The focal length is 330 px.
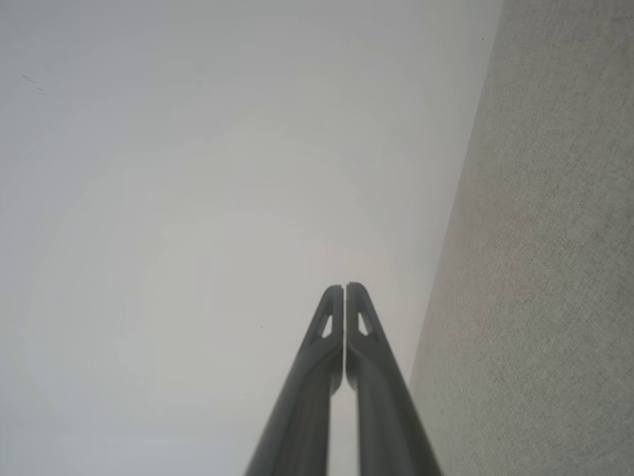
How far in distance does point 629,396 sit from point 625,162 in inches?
4.45

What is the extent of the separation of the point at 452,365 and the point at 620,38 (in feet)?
1.12

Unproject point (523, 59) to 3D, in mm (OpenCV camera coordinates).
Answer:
(166, -144, 247)

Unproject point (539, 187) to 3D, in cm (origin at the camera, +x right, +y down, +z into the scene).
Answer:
(15.5, -3.5, 21.5)

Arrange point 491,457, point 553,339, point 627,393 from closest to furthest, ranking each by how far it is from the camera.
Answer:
1. point 627,393
2. point 553,339
3. point 491,457

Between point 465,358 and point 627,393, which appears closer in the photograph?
point 627,393

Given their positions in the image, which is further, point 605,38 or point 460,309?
point 460,309

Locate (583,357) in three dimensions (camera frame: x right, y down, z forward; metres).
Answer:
(0.148, 0.067, 0.169)

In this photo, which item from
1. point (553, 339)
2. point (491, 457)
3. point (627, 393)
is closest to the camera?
point (627, 393)

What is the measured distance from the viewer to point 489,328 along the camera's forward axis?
0.28 m

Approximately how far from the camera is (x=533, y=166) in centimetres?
22.3

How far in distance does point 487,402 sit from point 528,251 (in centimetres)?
14.8

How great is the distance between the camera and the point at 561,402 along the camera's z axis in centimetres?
18.6

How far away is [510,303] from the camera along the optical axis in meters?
0.25

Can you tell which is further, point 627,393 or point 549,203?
point 549,203

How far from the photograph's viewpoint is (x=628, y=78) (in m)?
0.14

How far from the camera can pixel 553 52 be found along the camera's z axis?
0.679ft

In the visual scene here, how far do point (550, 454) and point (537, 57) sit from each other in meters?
0.27

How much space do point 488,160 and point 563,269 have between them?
0.15 metres

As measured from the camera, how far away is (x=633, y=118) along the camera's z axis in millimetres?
142

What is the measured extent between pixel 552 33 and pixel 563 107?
0.06 m

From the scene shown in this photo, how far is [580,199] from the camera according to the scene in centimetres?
17.5

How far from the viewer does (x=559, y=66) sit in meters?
0.20
